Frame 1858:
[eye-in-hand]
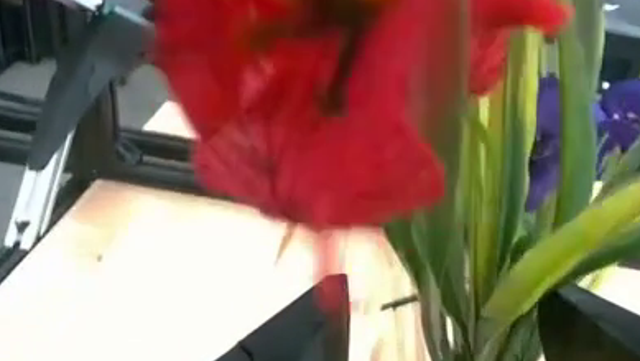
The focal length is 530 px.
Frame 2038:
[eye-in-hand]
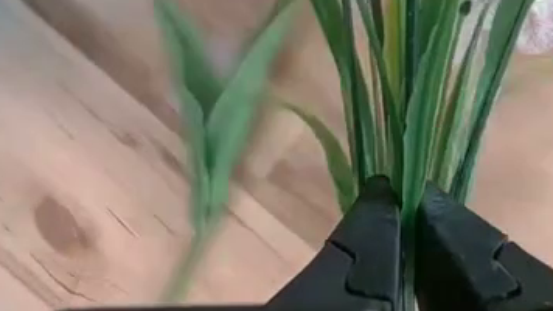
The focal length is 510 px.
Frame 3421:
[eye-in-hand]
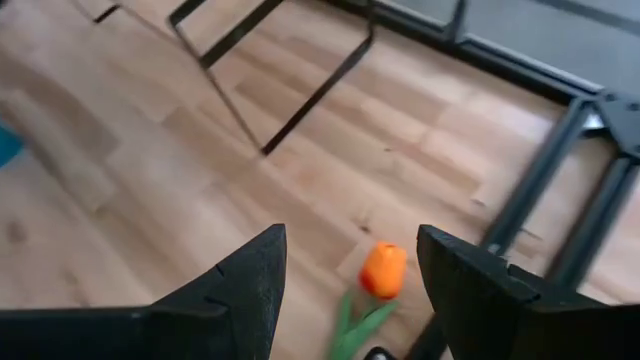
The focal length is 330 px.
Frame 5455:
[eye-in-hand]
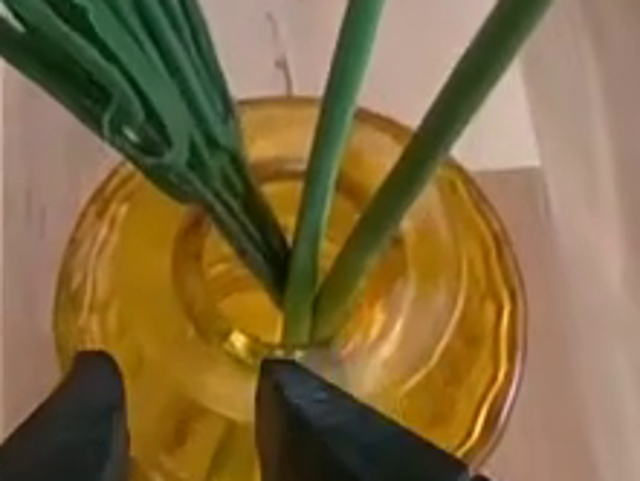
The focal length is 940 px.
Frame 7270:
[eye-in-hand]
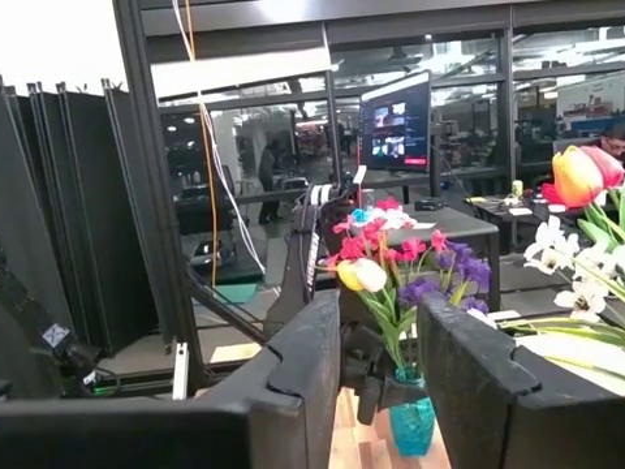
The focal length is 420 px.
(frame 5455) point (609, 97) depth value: 24.6 cm
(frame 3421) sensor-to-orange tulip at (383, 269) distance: 26.3 cm
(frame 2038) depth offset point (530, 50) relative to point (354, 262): 12.9 cm
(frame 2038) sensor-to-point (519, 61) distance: 19.9 cm
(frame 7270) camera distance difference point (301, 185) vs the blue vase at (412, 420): 297.0 cm
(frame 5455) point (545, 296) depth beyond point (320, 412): 13.9 cm
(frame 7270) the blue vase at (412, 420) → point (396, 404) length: 5.6 cm
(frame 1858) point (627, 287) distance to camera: 49.1 cm
